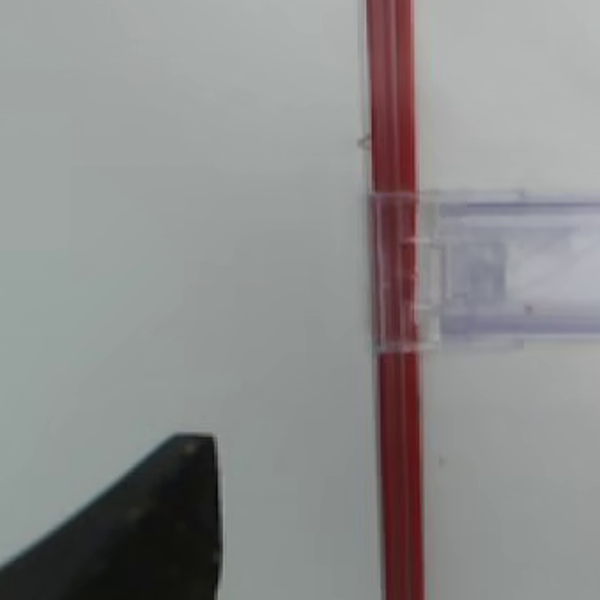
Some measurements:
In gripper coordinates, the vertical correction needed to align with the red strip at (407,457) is 5.3 centimeters down.
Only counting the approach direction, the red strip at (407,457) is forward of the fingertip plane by 9.3 centimeters.
